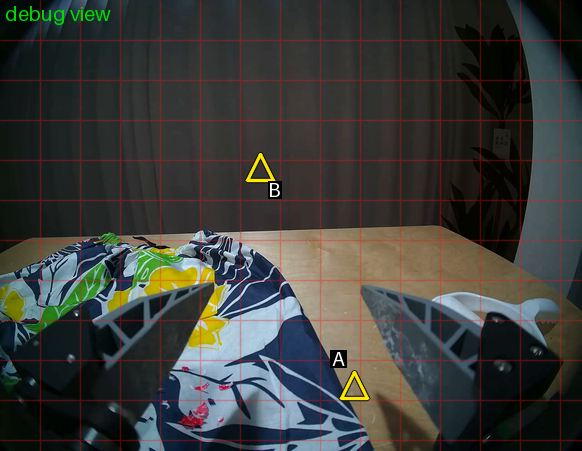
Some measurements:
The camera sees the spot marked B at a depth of 111 cm.
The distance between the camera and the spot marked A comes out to 16 cm.
